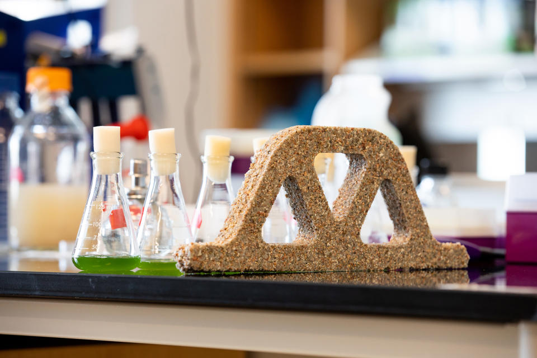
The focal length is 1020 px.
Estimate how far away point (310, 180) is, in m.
0.859
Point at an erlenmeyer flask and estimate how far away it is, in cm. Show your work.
Position in the image: (106, 215)
Edge pixels: (106, 270), (107, 127)
Span in the image = √((107 − 106)² + (270 − 127)²) = 143 px
Physical span ≈ 12.3 cm
Distance from the camera = focal length × physical span / span in the image = 1020 × 12.3 / 143 = 87.7 cm
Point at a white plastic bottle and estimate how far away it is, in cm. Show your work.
Position in the image: (356, 113)
Edge pixels: (353, 74), (364, 240)
Span in the image = √((364 − 353)² + (240 − 74)²) = 166 px
Physical span ≈ 21.4 cm
Distance from the camera = focal length × physical span / span in the image = 1020 × 21.4 / 166 = 131.5 cm
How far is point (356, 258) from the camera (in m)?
0.876
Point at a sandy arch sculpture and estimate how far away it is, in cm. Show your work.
Position in the image: (316, 215)
Edge pixels: (175, 253), (419, 204)
Span in the image = √((419 − 175)² + (253 − 204)²) = 249 px
Physical span ≈ 21.2 cm
Distance from the camera = focal length × physical span / span in the image = 1020 × 21.2 / 249 = 86.8 cm
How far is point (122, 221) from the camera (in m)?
0.879
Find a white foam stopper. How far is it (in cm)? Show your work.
Position in the image: (218, 158)
Edge pixels: (216, 135), (218, 182)
Span in the image = √((218 − 216)² + (182 − 135)²) = 47 px
Physical span ≈ 4.2 cm
Distance from the camera = focal length × physical span / span in the image = 1020 × 4.2 / 47 = 91.1 cm
